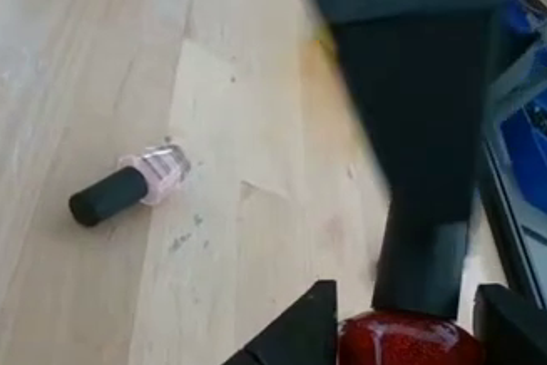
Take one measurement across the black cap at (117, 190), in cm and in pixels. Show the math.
Real size: about 3.3 cm
Opposite edges: (74, 215), (143, 177)
Size in pixels = sqrt((143 - 74)^2 + (215 - 177)^2) = 79 px
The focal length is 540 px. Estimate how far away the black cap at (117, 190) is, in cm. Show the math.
Depth = focal length * real size / size in pixels = 540 * 3.3 / 79 = 22.6 cm
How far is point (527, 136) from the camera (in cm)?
300.6
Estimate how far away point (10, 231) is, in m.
0.204
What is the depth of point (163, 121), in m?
0.288
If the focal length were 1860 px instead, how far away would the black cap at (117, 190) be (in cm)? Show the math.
Depth = focal length * real size / size in pixels = 1860 * 3.3 / 79 = 77.7 cm
